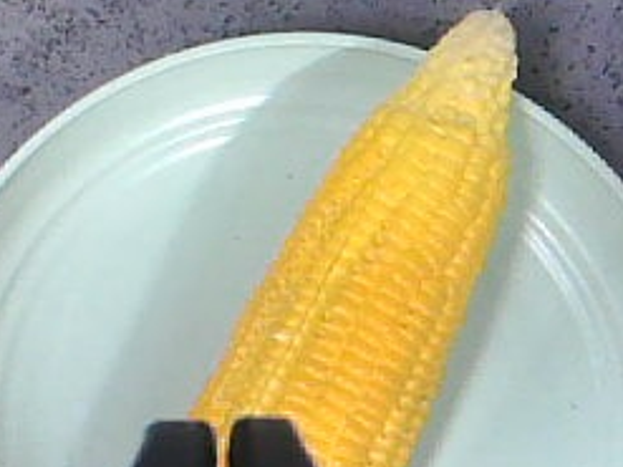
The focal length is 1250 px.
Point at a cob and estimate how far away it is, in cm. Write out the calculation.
Position in the image: (389, 256)
Opposite edges: (219, 363), (412, 458)
Span in the image = sqrt((412 - 219)^2 + (458 - 363)^2) = 215 px
True span ≈ 4.8 cm
Distance = focal length * true span / span in the image = 1250 * 4.8 / 215 = 27.9 cm
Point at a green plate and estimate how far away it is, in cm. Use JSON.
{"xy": [49, 364], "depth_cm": 31.8}
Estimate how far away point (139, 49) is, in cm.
34.8
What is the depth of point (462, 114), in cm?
28.9
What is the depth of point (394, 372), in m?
0.276
